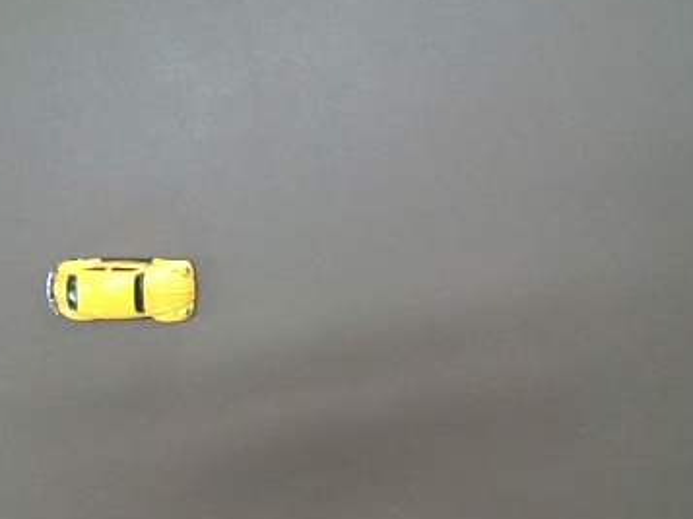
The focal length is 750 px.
[INFO] camera depth of point (x=162, y=471): 58.8 cm
[INFO] point (x=664, y=20) distance from viewpoint: 59.4 cm
[INFO] range point (x=596, y=294) to point (x=616, y=61): 17.9 cm
[INFO] camera depth of point (x=622, y=383): 61.9 cm
[INFO] point (x=177, y=53) z distance from camera: 55.8 cm
